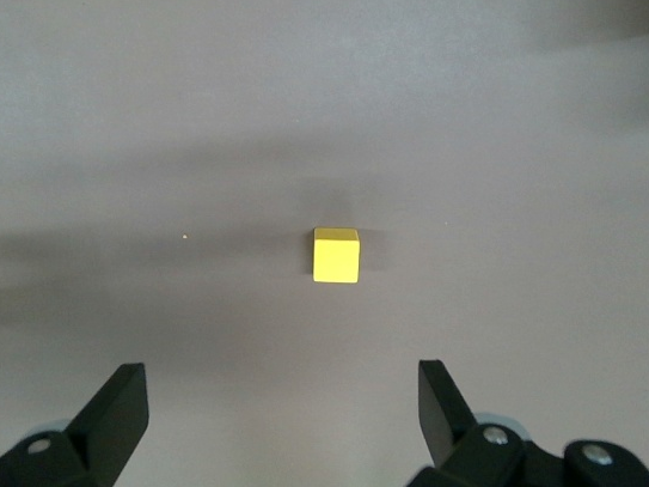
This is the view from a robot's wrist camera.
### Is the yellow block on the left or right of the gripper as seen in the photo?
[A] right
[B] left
A

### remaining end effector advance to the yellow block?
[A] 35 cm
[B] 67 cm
A

